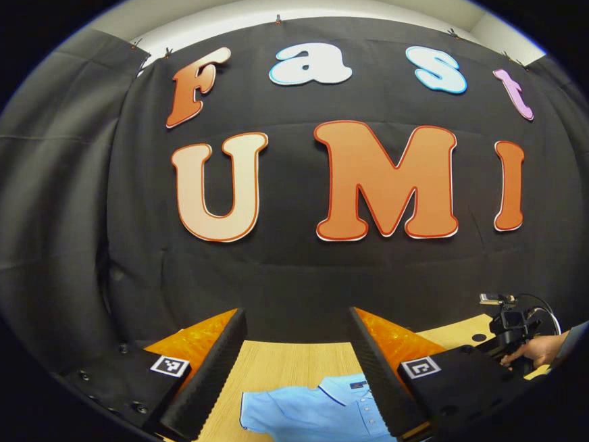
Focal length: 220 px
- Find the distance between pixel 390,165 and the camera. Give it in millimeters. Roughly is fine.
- 445 mm.
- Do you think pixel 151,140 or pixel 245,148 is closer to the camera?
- Pixel 245,148.
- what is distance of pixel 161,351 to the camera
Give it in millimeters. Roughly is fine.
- 75 mm.
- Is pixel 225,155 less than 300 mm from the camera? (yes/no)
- No.
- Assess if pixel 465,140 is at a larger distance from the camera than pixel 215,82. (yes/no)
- No.
